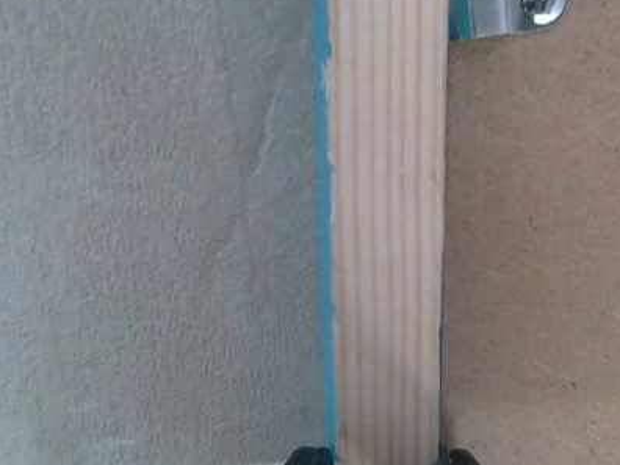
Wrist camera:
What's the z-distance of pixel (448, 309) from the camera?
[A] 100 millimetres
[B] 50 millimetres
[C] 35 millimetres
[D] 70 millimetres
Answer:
[A] 100 millimetres
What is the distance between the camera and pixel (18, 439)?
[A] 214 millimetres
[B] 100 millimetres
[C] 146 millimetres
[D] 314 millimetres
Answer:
[B] 100 millimetres
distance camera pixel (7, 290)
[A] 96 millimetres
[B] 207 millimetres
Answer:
[A] 96 millimetres
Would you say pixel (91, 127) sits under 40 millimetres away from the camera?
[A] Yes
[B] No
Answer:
[B] No
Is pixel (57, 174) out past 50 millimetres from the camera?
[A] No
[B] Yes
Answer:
[B] Yes
